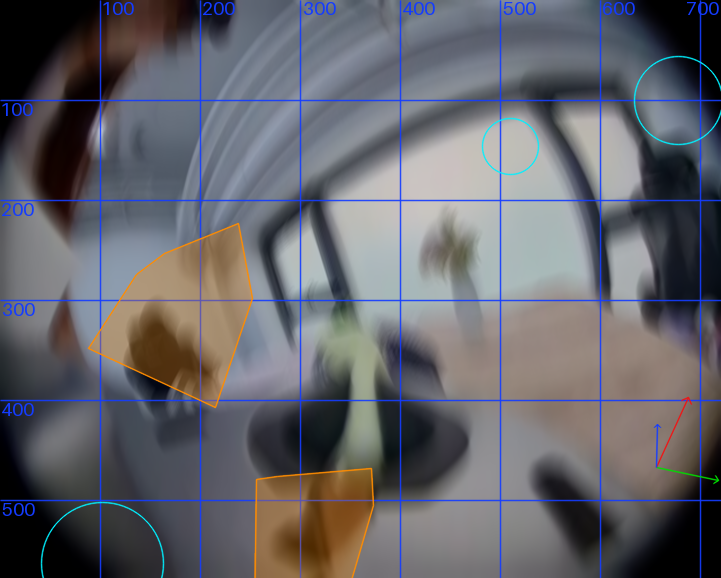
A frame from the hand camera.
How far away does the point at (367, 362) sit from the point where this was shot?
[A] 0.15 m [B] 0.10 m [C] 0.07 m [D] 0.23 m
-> [B] 0.10 m
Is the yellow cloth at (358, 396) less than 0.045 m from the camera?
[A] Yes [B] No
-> [B] No
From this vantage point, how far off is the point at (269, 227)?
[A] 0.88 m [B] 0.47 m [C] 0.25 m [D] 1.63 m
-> [D] 1.63 m
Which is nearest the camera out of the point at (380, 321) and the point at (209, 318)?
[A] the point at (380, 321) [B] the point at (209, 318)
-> [A] the point at (380, 321)
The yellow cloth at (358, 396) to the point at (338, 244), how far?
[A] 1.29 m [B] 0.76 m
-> [A] 1.29 m
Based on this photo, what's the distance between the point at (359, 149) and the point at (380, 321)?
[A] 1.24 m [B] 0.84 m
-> [A] 1.24 m
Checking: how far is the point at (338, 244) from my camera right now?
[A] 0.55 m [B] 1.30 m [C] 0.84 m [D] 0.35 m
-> [B] 1.30 m
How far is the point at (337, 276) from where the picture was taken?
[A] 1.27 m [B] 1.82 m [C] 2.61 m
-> [A] 1.27 m
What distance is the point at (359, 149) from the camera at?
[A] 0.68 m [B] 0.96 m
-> [B] 0.96 m
